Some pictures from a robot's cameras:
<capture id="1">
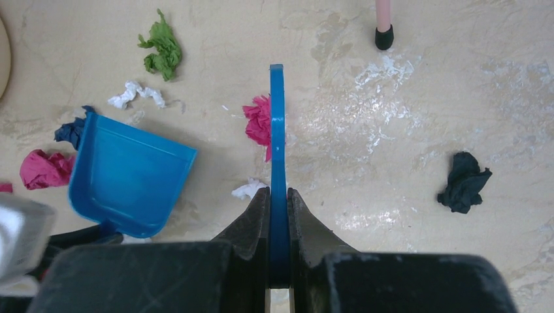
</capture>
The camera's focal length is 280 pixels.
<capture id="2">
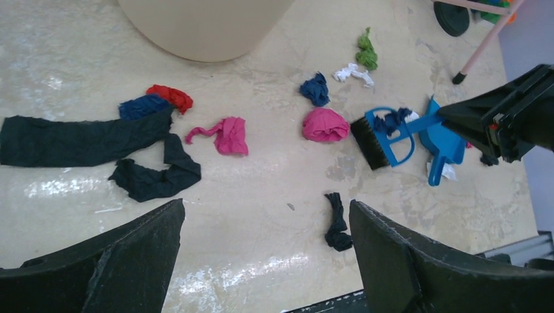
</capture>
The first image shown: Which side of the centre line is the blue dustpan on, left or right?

left

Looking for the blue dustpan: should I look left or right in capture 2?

right

